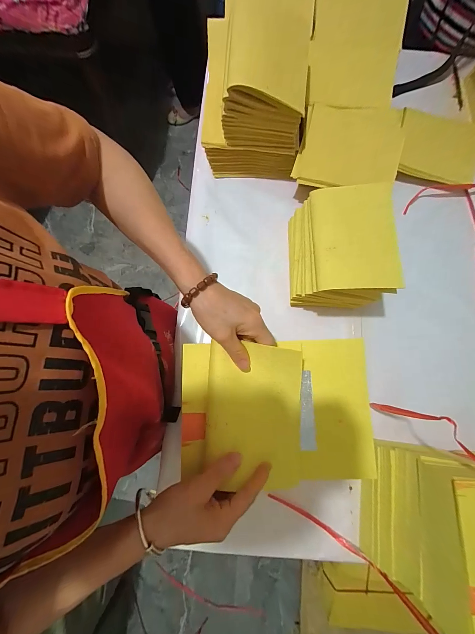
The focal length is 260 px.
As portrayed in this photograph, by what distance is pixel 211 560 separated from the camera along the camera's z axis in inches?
47.87

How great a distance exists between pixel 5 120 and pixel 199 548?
543mm

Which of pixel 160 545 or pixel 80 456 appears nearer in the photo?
pixel 80 456

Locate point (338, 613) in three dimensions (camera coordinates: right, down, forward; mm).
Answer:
(350, 1028, 911)

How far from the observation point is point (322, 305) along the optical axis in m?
0.459

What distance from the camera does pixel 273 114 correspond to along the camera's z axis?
15.19 inches

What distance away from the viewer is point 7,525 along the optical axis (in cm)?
14.9

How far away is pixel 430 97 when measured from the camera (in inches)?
22.61

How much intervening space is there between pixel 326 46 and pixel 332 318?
0.514 metres

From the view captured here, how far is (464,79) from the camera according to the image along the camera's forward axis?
0.574 meters

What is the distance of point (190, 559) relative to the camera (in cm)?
121.3

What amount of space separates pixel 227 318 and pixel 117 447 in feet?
0.482

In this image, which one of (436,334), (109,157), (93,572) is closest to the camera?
(93,572)

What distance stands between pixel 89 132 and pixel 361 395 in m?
0.411

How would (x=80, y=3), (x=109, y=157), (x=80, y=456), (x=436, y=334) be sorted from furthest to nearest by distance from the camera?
(x=80, y=3), (x=436, y=334), (x=109, y=157), (x=80, y=456)

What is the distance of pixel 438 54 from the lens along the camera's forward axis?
585mm

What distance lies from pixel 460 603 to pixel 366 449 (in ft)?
0.501

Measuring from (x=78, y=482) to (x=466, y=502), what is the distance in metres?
0.363

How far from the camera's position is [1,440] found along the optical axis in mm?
149

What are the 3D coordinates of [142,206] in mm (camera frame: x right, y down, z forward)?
(-101, -117, 280)

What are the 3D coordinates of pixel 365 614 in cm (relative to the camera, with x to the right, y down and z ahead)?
(43.8, 101.2, 89.4)

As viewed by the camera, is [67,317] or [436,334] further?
[436,334]

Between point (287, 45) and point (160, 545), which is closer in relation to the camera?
point (160, 545)
